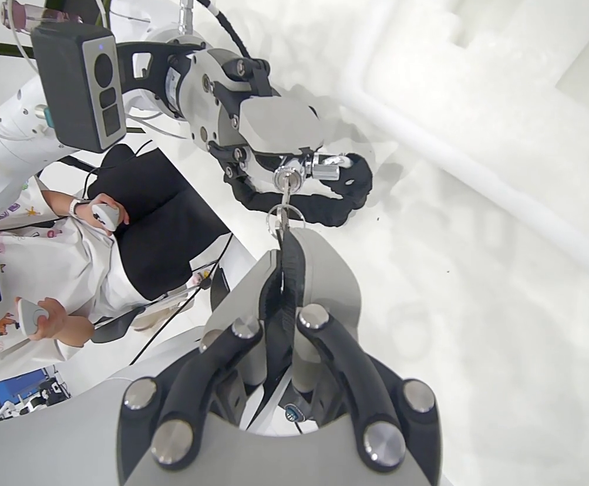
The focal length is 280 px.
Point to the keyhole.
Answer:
(286, 181)

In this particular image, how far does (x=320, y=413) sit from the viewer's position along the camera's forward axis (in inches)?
3.26

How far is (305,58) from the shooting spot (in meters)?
0.287

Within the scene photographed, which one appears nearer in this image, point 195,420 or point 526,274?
point 195,420

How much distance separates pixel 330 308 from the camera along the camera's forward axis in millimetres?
92

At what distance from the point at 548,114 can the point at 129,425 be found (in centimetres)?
26.1

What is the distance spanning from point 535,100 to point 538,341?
0.660ft

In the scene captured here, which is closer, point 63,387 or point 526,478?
point 526,478

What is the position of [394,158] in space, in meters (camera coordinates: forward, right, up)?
(0.268, 0.091, 0.079)

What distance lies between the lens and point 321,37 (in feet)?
0.889

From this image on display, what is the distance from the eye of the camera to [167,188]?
27.68 inches

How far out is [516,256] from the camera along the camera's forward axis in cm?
23.4

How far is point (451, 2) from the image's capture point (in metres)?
0.184

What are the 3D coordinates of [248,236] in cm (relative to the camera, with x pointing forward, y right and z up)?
(41.2, -7.4, 0.8)

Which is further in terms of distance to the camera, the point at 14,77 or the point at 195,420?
the point at 14,77

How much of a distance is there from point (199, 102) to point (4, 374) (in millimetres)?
943

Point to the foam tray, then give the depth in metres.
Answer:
[519,38], 0.170 metres

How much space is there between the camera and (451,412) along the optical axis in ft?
1.013

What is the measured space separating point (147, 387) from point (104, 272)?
81.1 centimetres
